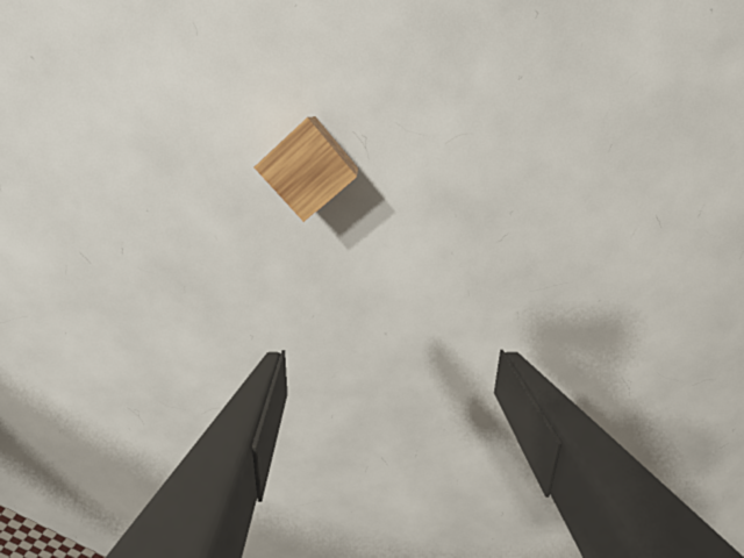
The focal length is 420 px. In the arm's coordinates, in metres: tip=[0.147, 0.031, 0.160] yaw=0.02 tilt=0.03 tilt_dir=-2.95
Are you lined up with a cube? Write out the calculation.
Cube: at (307, 167)
Going straight down, the gripper lands at: (379, 235)
Gap right in the picture ≈ -0.038 m
Gap up in the picture ≈ 0.045 m
Picture right, in the arm's axes = (cos(yaw), sin(yaw)) = (cos(0.02), sin(0.02)) = (1.000, 0.020)
Picture up, in the arm's axes = (-sin(yaw), cos(yaw)) = (-0.020, 1.000)
Move = gap right × picture right + gap up × picture up = -0.038 × (1.000, 0.020) + 0.045 × (-0.020, 1.000) = (-0.039, 0.044) m
Goal = tip + move = (0.147, 0.031) + (-0.039, 0.044) = (0.108, 0.075) m
Length of the move = √((-0.039)² + 0.044²) = 0.059 m
Lined up (within 0.02 m)? 0.059 ≥ 0.02, so no
